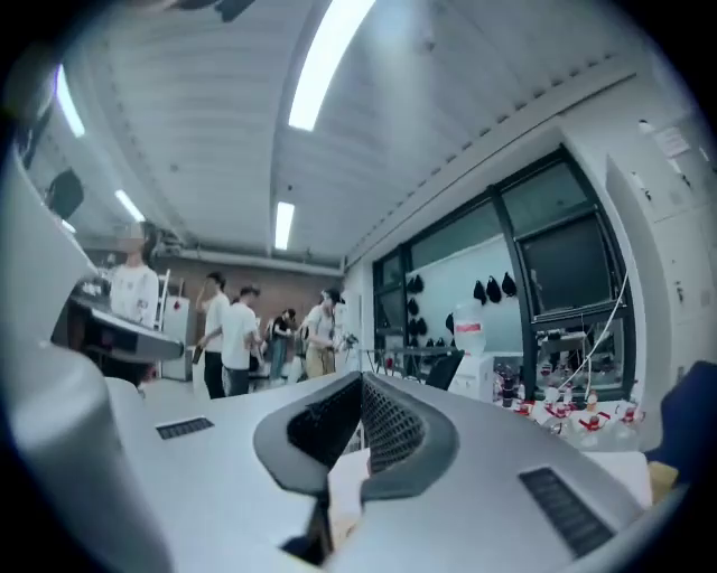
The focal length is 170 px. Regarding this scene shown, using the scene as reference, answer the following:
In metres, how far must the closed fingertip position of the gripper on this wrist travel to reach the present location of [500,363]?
2.36

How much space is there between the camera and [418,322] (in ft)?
9.41

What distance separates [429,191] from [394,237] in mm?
1159

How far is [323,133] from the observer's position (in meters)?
1.57

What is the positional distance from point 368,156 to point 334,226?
1.83 meters

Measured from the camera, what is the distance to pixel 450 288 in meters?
2.37

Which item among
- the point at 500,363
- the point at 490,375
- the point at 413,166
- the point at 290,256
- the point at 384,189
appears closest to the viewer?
the point at 490,375

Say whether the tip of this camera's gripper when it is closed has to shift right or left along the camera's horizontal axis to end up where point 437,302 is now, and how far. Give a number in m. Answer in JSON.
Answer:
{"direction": "right", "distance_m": 1.235}

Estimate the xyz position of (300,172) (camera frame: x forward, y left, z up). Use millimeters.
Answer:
(2129, 871, 1672)

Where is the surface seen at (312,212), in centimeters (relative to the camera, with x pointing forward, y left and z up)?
(305.7, 93.8, 145.6)

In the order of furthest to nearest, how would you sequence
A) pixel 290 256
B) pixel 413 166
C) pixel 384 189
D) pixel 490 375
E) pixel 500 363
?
pixel 290 256 > pixel 384 189 > pixel 413 166 > pixel 500 363 > pixel 490 375

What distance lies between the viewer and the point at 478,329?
1347 mm

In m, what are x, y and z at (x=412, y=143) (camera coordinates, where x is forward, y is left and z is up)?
(1.713, -0.661, 1.813)

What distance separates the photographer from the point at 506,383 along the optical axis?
1.31 m

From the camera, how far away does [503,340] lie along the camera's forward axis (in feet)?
5.25

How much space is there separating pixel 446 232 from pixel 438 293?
1035 mm

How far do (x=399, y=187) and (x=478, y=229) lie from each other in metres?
1.39

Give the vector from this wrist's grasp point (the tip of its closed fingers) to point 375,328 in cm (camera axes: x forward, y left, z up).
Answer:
(400.1, -38.8, -97.2)

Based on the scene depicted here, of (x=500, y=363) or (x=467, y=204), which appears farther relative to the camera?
(x=467, y=204)

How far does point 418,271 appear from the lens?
9.826 feet

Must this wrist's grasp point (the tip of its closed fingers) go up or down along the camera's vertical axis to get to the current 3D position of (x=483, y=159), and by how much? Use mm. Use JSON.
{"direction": "up", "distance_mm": 1625}

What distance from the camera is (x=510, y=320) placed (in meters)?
1.57

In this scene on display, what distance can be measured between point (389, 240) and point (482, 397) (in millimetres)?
3002

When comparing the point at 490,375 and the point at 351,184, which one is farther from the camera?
the point at 351,184

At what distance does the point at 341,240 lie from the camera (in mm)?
4147

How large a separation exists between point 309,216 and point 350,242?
1360 millimetres

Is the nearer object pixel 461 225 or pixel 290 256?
pixel 461 225
